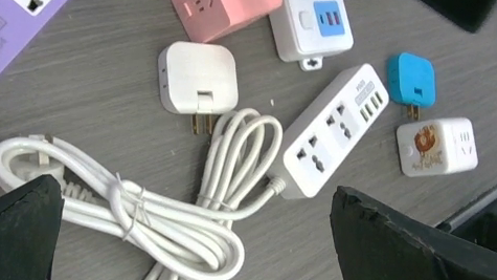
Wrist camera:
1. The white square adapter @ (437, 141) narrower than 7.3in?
yep
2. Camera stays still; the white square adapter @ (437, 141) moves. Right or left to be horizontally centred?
left
